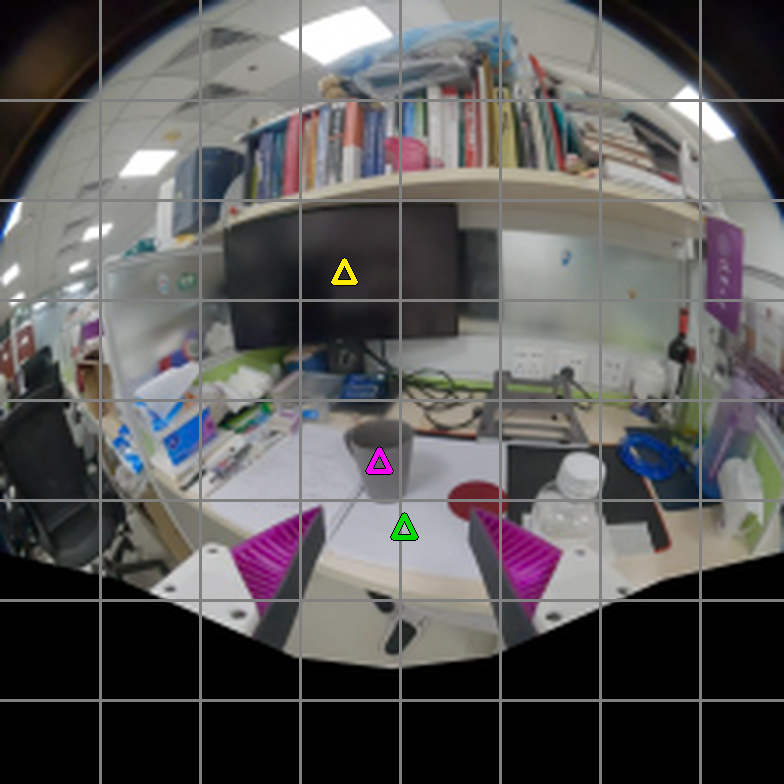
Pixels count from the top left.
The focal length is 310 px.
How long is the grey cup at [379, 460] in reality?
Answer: Around 0.120 m
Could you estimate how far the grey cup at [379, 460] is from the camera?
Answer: Around 0.368 m
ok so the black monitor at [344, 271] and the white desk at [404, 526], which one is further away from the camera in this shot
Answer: The black monitor
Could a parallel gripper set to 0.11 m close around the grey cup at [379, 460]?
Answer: Yes
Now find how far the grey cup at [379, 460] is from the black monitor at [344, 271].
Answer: Around 0.450 m
